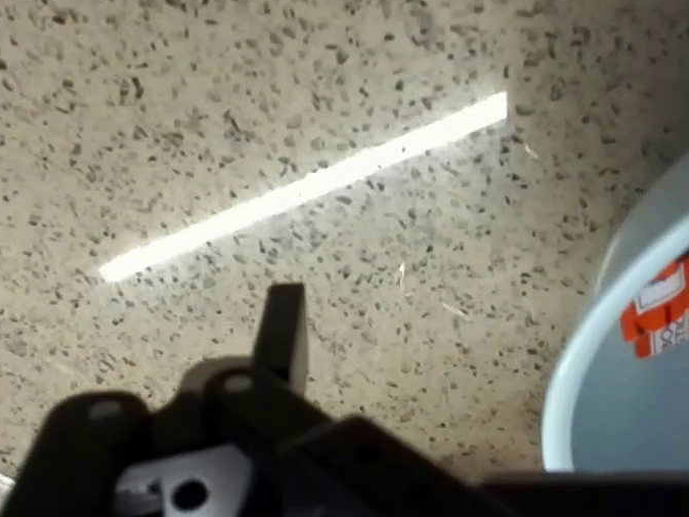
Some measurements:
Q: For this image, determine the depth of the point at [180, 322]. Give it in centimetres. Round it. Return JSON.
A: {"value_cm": 29}
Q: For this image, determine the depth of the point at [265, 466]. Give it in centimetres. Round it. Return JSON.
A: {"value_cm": 10}
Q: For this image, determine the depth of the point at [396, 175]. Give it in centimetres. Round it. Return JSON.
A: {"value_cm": 24}
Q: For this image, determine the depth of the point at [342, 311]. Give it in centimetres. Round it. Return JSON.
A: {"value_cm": 27}
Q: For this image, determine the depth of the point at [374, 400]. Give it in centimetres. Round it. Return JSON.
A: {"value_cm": 30}
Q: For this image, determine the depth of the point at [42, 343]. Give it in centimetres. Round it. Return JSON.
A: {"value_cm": 30}
